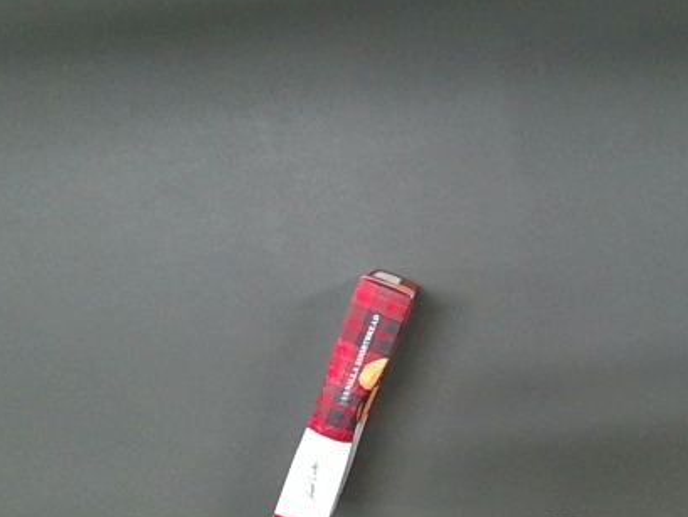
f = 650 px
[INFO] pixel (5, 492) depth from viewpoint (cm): 60.4
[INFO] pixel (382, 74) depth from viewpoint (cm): 55.0
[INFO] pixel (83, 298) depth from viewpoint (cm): 58.9
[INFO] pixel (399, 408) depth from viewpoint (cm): 55.7
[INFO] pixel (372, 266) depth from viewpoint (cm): 55.4
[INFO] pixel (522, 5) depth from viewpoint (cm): 53.3
